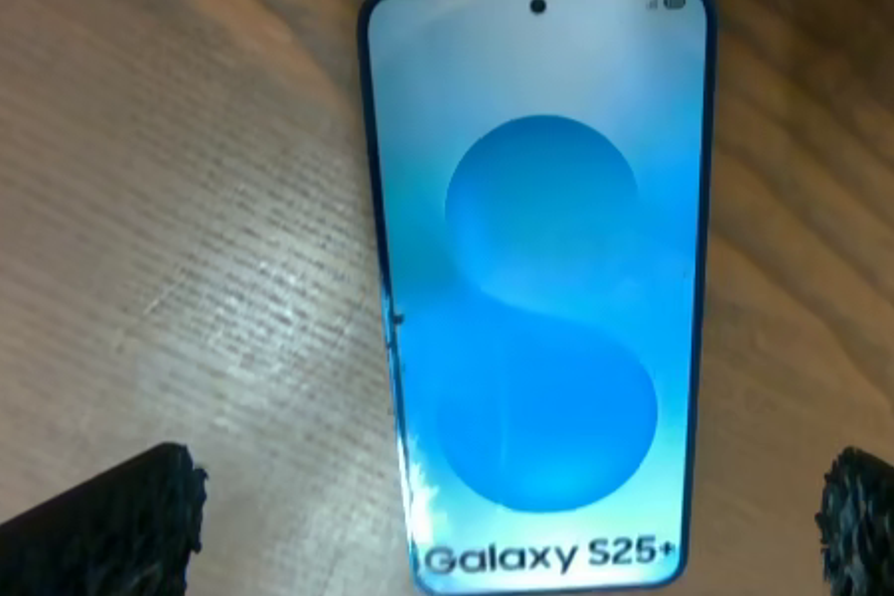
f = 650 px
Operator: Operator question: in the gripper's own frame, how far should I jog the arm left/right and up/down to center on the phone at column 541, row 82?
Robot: Right: 0.006 metres and up: 0.044 metres.
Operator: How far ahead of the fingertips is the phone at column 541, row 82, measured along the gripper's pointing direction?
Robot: About 0.071 metres.
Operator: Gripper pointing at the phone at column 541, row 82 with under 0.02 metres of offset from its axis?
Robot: No.
